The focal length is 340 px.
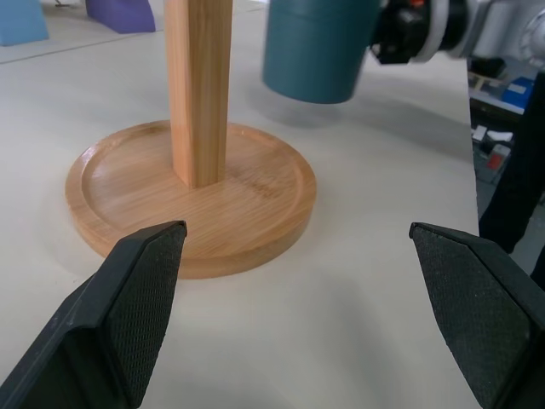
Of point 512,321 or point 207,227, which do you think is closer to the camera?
point 512,321

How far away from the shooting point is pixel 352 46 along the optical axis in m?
0.224

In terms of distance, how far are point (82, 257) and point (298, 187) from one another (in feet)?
0.370

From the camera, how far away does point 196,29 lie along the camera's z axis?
128mm

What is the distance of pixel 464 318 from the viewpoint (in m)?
0.075

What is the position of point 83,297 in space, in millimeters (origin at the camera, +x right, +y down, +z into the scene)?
(-35, 17, 61)

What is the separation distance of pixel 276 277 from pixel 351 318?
0.124ft

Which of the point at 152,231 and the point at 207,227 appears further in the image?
the point at 207,227

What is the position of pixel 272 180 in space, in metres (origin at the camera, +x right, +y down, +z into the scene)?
(0.000, -0.015, 0.192)

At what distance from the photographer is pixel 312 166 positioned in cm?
23.7

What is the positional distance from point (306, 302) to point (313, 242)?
1.55 inches

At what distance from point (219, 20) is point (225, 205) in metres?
0.082

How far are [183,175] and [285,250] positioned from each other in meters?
0.065

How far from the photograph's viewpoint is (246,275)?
155 mm

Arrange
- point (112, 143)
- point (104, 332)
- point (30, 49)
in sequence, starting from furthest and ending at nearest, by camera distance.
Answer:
point (30, 49) > point (112, 143) > point (104, 332)

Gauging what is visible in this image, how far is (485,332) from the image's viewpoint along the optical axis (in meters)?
0.068

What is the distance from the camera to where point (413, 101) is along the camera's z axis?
364 millimetres

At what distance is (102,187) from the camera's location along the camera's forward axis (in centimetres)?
16.7

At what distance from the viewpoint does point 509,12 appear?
242 millimetres

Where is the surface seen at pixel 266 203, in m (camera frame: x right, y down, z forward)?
(-0.003, -0.001, 0.175)

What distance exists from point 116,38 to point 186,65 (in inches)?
12.61

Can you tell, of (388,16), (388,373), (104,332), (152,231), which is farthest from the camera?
(388,16)

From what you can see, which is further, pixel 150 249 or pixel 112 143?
pixel 112 143
